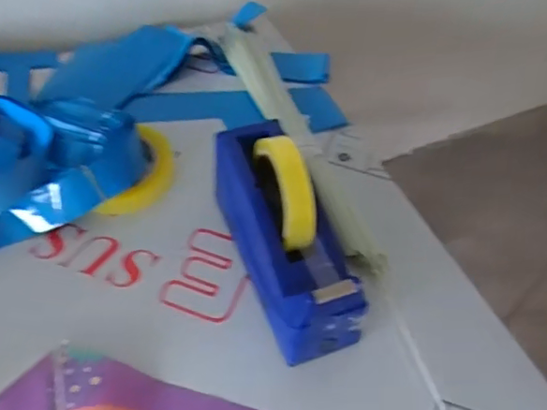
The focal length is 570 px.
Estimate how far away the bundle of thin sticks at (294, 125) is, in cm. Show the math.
Edge pixels: (229, 24), (375, 266)
Real span: about 32.2 cm
Span in pixels = sqrt((375 - 229)^2 + (266 - 24)^2) = 283 px
Depth = focal length * real span / span in pixels = 570 * 32.2 / 283 = 64.9 cm
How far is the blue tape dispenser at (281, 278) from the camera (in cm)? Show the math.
Edge pixels: (239, 127), (335, 351)
Real span: about 21.3 cm
Span in pixels = sqrt((335 - 239)^2 + (351 - 127)^2) = 244 px
Depth = focal length * real span / span in pixels = 570 * 21.3 / 244 = 49.8 cm
